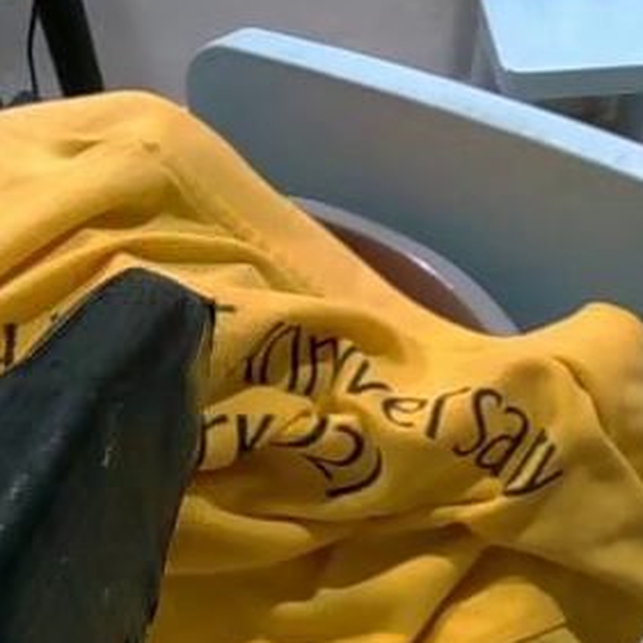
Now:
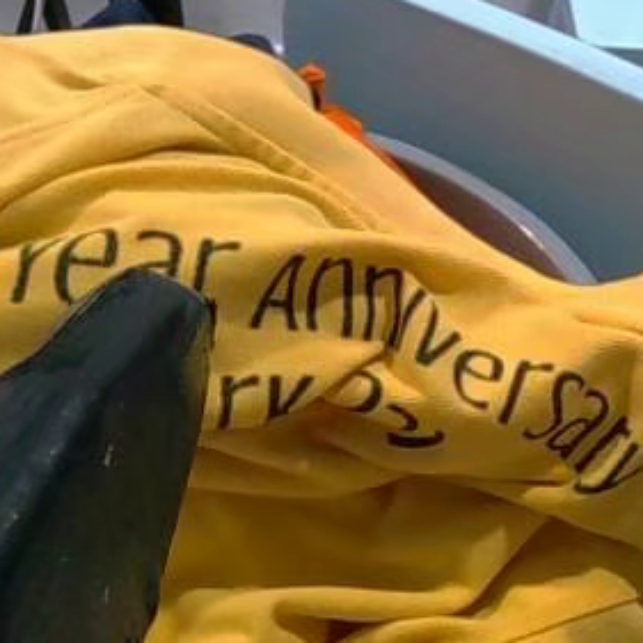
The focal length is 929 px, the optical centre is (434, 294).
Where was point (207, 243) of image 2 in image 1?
hidden
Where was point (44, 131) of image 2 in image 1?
out of view
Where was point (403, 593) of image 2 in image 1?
out of view
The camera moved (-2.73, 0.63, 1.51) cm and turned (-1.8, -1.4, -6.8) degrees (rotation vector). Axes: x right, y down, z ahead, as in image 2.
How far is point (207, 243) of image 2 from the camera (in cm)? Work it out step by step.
In image 1: hidden, so can't triangulate
Estimated depth ≈ 25.4 cm
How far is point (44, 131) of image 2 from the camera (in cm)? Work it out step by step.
In image 1: out of view, so can't triangulate
Estimated depth ≈ 26.1 cm
